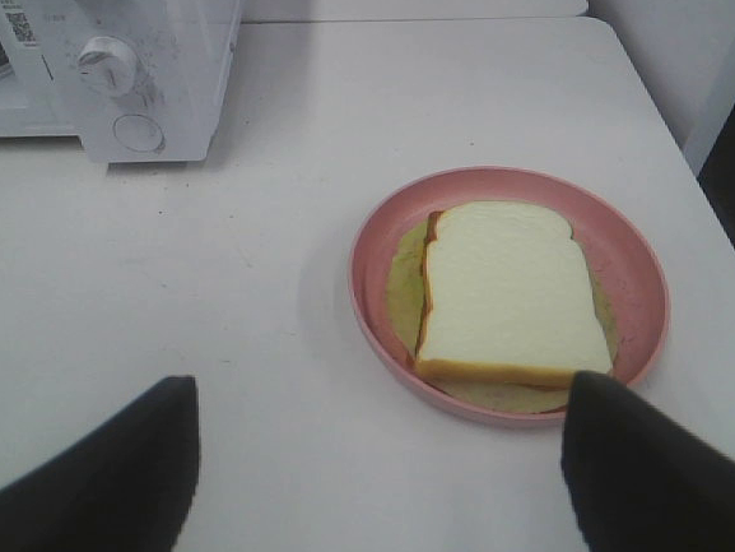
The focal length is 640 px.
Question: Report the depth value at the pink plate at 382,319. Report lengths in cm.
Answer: I'd say 41.8 cm.

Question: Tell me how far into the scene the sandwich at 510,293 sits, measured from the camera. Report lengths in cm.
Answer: The camera is 38.2 cm from the sandwich at 510,293.

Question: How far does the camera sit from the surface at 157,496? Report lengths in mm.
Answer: Around 101 mm.

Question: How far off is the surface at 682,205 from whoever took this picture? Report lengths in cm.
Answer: The surface at 682,205 sits about 50.0 cm away.

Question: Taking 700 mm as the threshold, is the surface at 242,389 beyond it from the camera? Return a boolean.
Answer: False

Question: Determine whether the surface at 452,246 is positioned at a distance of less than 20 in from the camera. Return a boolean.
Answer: True

